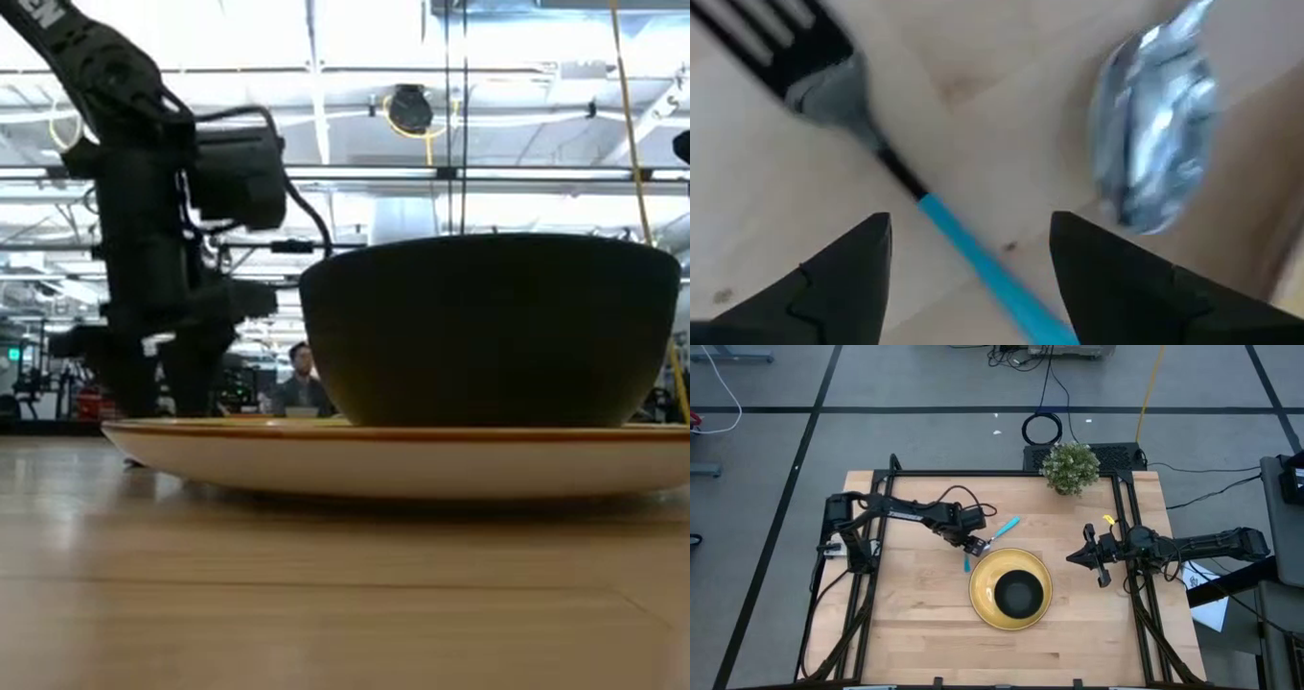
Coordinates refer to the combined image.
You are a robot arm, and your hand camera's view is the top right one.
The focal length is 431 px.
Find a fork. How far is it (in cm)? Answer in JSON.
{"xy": [794, 43], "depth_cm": 10.9}
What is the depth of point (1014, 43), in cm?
11.7
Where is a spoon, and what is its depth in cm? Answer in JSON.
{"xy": [1154, 142], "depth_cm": 11.4}
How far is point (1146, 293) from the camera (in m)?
0.067
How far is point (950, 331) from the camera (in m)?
0.129
